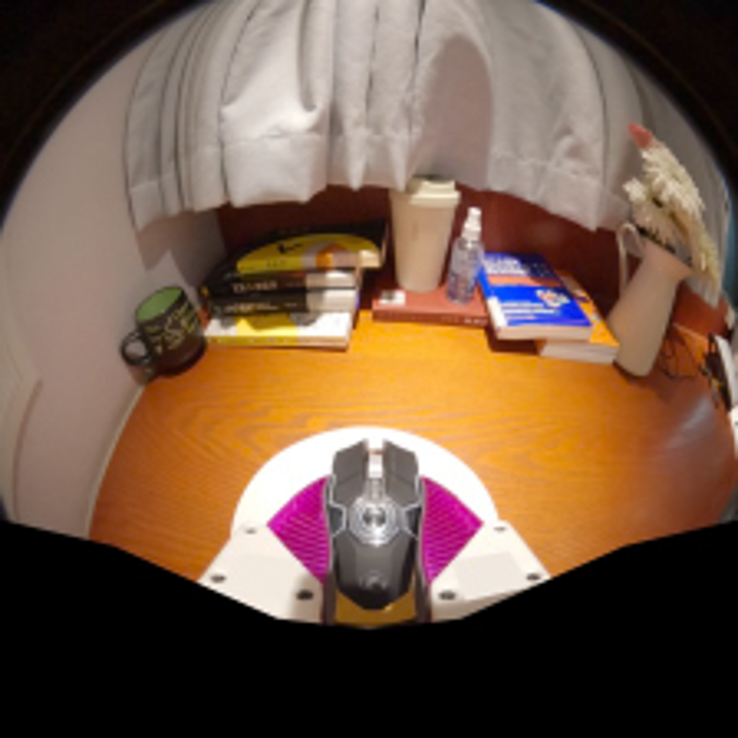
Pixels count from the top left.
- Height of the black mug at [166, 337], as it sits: 9.8 centimeters.
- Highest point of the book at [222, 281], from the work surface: 7.3 centimeters.
